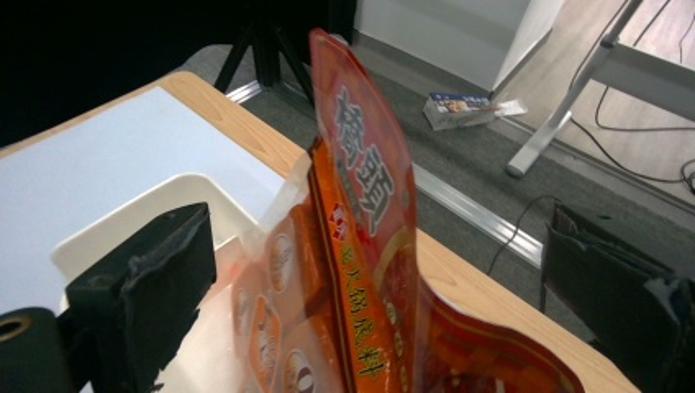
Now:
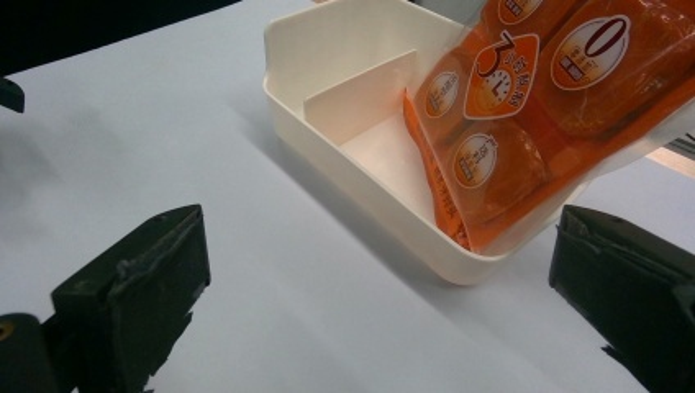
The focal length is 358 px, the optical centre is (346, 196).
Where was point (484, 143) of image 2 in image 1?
out of view
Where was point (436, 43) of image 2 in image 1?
[251, 236]
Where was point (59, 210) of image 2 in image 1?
out of view
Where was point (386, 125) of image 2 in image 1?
[220, 298]
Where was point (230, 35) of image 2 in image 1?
[83, 166]
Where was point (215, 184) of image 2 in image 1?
out of view
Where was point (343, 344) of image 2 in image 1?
out of view
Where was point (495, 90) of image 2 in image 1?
[262, 351]
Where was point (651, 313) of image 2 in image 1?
on the gripper
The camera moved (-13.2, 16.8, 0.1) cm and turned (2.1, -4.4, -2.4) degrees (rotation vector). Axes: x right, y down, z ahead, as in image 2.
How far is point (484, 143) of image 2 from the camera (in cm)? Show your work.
Same point in image 1: out of view, so can't triangulate
Estimated depth ≈ 22.1 cm
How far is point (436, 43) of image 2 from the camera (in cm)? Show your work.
Same point in image 1: (251, 236)
Lens distortion: small
With the camera's turn undone = (251, 236) rotated by (-2.1, 4.4, 2.4) degrees = (278, 245)
Disparity in y = 245 - 43 = 202 px
Pixels from centre = 245 - 196 = 49 px
Depth = (focal length * move down - pixels from centre * move ahead) / disparity = (358 * 16.8 - 49 * 0.1) / 202 = (6014.4 - 4.9) / 202 = 6009.5 / 202 = 29.8 cm
